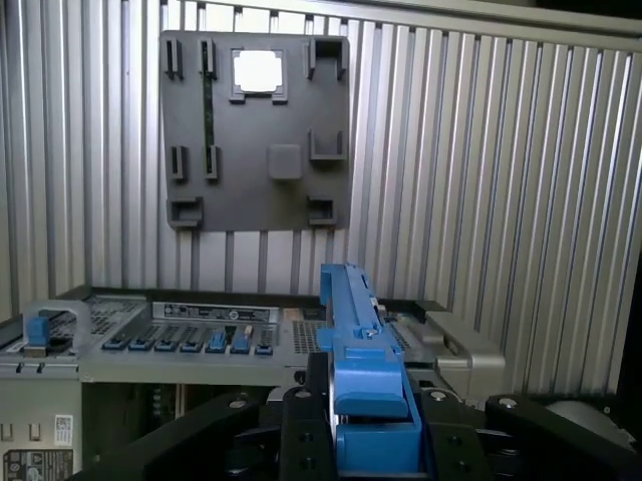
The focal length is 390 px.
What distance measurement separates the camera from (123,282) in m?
0.455

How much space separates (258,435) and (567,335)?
0.562 m

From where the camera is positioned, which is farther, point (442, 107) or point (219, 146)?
point (442, 107)

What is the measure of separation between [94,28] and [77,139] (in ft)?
0.393

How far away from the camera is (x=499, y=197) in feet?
1.606

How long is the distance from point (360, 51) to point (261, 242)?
0.249m

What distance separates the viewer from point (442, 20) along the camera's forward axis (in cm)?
45.5

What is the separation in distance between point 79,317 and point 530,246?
1.660 ft

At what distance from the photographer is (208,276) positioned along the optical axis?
0.464 m

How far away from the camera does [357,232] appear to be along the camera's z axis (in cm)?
47.6

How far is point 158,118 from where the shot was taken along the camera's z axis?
0.435 m

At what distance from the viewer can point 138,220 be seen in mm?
448

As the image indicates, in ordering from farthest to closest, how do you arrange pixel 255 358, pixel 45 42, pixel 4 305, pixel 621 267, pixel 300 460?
pixel 621 267, pixel 4 305, pixel 45 42, pixel 255 358, pixel 300 460

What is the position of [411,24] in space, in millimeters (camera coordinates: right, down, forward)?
(103, -253, 451)

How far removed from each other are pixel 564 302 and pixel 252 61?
49.5cm

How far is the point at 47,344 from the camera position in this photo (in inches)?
11.69

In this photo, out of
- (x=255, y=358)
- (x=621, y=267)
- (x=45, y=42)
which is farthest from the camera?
(x=621, y=267)

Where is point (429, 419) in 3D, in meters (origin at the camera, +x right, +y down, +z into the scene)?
(0.025, 0.041, 0.091)

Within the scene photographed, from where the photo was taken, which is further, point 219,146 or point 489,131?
point 489,131

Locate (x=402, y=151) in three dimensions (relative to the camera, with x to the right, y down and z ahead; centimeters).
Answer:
(9.5, -10.9, 47.0)

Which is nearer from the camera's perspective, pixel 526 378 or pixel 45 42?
pixel 45 42

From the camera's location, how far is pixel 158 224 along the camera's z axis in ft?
1.479

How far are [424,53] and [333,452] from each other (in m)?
0.475
